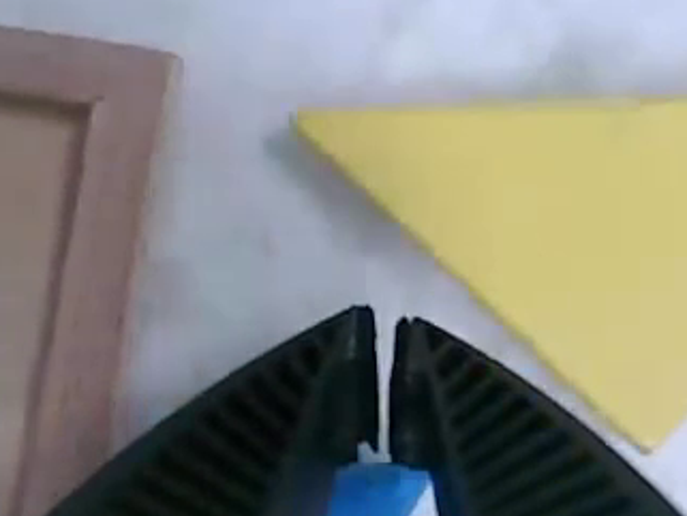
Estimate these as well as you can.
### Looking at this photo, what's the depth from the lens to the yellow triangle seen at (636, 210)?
Approximately 0.137 m.

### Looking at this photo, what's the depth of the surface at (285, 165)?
Approximately 0.147 m.

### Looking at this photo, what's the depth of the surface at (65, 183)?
Approximately 0.148 m.

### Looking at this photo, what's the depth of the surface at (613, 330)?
Approximately 0.138 m.

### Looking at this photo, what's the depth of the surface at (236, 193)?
Approximately 0.149 m.

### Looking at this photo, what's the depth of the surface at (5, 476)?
Approximately 0.152 m.

